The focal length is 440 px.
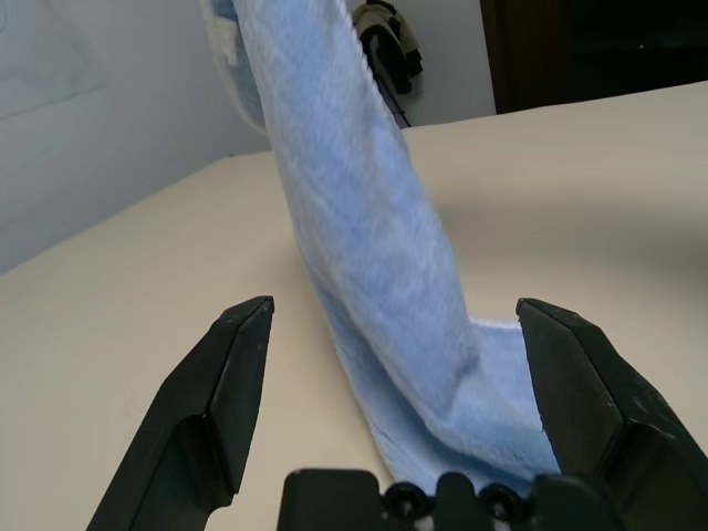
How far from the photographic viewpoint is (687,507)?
0.209 ft

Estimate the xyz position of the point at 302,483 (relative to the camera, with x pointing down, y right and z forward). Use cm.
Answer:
(3.1, -0.7, 6.3)

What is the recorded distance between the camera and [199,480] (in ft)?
0.260

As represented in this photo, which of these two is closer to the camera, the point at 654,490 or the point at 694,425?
the point at 654,490

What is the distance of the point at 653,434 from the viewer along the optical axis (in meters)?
0.069

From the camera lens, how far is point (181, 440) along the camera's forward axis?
7.4 cm

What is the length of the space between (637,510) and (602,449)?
0.010 meters

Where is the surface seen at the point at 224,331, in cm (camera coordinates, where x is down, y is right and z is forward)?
(1.4, -2.9, 9.6)

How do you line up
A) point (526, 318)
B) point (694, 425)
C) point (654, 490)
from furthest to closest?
point (694, 425) > point (526, 318) > point (654, 490)

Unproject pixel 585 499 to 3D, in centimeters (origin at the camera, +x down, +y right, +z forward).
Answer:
(3.2, 3.2, 6.0)

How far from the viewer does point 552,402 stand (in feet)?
0.321

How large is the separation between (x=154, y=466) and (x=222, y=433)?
1.6cm

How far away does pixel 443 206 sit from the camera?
15.47 inches

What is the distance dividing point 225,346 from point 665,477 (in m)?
0.081

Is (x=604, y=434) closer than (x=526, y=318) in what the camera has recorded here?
Yes

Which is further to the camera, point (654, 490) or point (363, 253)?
point (363, 253)

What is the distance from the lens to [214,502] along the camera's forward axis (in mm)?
84

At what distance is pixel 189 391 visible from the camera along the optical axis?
80mm

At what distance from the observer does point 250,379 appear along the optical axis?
101 millimetres

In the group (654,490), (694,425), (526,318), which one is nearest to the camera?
(654,490)

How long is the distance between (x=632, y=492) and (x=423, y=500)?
0.133 ft

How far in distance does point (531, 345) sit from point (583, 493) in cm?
5.3
